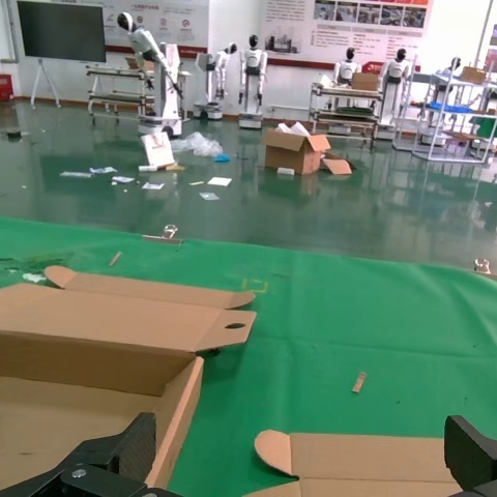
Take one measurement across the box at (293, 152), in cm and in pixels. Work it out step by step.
Actual span: about 55.5 cm
Endpoints: (266, 149), (320, 155)
Span in pixels = sqrt((320 - 266)^2 + (155 - 149)^2) = 54 px
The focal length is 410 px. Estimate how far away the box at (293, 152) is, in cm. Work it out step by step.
Depth = focal length * actual span / span in pixels = 410 * 55.5 / 54 = 421.4 cm
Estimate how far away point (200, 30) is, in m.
5.965
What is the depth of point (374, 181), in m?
4.325
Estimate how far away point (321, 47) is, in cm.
580.0
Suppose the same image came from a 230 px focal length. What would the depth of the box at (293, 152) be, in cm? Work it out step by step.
Depth = focal length * actual span / span in pixels = 230 * 55.5 / 54 = 236.4 cm
